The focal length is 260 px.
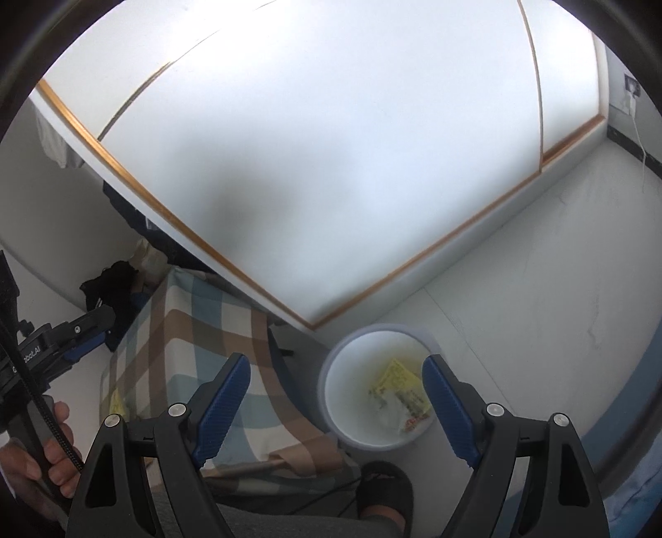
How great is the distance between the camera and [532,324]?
1.499ft

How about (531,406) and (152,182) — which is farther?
(531,406)

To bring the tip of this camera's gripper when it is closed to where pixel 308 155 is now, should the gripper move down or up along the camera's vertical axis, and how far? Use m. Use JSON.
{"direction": "up", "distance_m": 0.214}

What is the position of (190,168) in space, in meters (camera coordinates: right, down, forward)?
(-0.184, -0.150, 0.256)

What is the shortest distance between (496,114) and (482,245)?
365 mm

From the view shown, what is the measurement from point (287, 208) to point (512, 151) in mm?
510

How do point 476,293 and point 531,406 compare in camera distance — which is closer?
point 531,406

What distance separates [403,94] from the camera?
279mm

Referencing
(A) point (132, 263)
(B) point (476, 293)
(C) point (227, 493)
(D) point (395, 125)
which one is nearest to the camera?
(C) point (227, 493)

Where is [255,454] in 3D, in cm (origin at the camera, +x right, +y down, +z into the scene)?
(-10.1, 20.6, 25.5)

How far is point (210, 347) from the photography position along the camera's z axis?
1.171 ft

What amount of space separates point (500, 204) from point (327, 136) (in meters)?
0.48

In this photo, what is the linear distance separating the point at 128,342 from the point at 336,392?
0.46 metres

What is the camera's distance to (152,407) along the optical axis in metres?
0.28

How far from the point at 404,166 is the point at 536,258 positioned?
456 millimetres

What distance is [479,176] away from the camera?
1.446 ft

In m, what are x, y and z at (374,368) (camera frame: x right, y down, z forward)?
(0.076, 0.163, 0.497)

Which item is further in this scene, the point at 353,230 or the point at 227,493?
the point at 353,230

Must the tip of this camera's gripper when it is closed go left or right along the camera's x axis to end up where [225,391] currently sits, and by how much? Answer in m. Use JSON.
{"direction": "left", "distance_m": 0.043}

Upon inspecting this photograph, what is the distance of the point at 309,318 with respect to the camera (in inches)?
21.95

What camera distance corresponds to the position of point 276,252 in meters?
0.40

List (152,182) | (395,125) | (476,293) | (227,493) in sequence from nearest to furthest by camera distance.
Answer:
(227,493) → (152,182) → (395,125) → (476,293)

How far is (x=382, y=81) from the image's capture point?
0.26m

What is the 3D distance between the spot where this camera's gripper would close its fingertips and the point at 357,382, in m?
0.38

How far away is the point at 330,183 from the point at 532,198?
65.4 cm

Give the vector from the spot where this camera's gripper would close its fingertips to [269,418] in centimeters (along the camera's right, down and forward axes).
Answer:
(-10.0, 15.3, 19.8)

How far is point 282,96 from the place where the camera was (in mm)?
238
